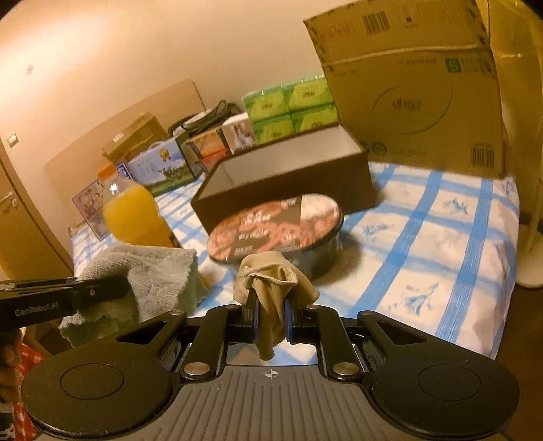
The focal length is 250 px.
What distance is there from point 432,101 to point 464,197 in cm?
19.8

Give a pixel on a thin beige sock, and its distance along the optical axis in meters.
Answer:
(271,277), 0.112 meters

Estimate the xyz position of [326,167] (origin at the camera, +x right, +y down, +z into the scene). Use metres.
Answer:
(0.096, -0.114, 0.414)

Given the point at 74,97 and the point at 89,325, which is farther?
the point at 74,97

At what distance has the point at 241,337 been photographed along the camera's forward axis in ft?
0.29

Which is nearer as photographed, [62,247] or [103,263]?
[103,263]

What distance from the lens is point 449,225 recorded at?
1.127 feet

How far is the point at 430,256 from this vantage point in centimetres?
31.7

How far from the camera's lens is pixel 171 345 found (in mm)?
70

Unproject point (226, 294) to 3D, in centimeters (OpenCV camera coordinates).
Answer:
(-7.4, 10.1, 41.6)

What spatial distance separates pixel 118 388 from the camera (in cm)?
4.3

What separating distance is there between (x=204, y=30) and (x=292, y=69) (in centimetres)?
79.9

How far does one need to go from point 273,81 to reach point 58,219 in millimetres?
1714

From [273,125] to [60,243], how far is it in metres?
1.72

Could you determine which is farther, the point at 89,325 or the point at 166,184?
the point at 166,184

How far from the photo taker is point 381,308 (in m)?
0.29

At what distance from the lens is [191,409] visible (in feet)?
0.14

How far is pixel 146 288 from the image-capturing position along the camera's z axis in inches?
7.72
